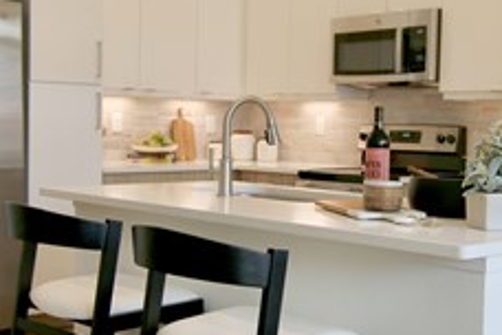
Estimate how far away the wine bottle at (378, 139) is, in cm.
233.6
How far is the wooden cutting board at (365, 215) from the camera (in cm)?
223.0
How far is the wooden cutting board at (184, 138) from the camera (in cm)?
577.3
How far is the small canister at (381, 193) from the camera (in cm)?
229.1
